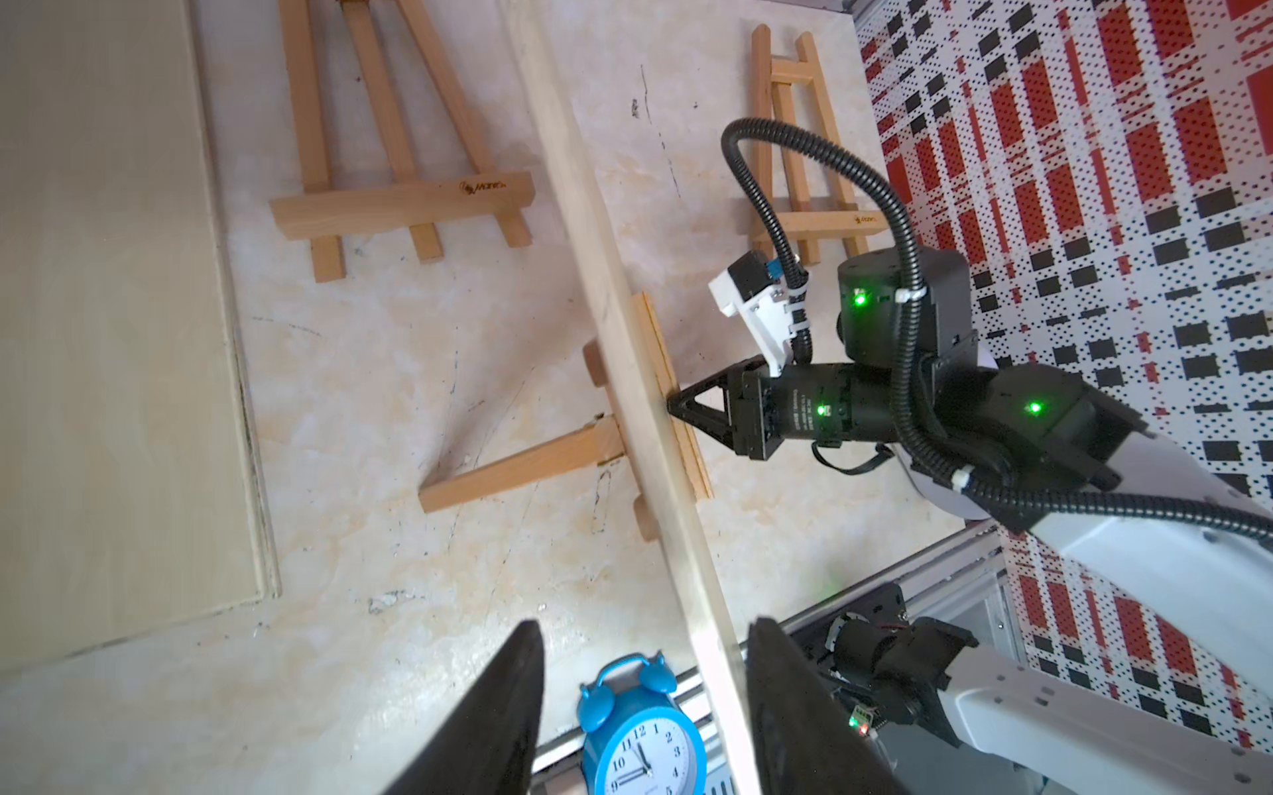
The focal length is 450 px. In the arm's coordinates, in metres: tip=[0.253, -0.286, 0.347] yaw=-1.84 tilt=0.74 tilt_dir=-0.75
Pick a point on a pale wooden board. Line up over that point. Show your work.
Pale wooden board: pixel (134, 536)
Going straight down, the gripper lands at: (498, 516)
Error right in the picture ≈ -0.237 m
Error up in the picture ≈ -0.003 m
Picture right, in the arm's axes = (cos(yaw), sin(yaw)) = (cos(-1.84), sin(-1.84)) = (-0.266, -0.964)
Picture up, in the arm's axes = (-sin(yaw), cos(yaw)) = (0.964, -0.266)
Move = error right · picture right + error up · picture up = -0.237 · (-0.266, -0.964) + (-0.003) · (0.964, -0.266) = (0.060, 0.229) m
New position = tip + move = (0.253, -0.286) + (0.060, 0.229) = (0.313, -0.057) m
Distance to move = √(0.060² + 0.229²) = 0.237 m
Lined up before moving (within 0.02 m)? 0.237 ≥ 0.02, so no
